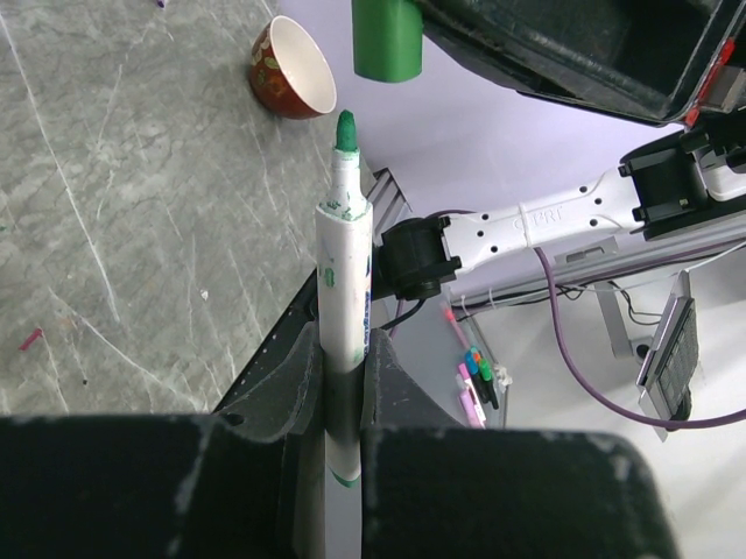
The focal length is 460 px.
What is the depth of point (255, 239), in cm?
46.8
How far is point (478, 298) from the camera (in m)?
0.86
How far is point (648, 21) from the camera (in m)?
0.10
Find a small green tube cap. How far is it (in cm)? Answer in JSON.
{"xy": [387, 26], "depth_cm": 7.5}
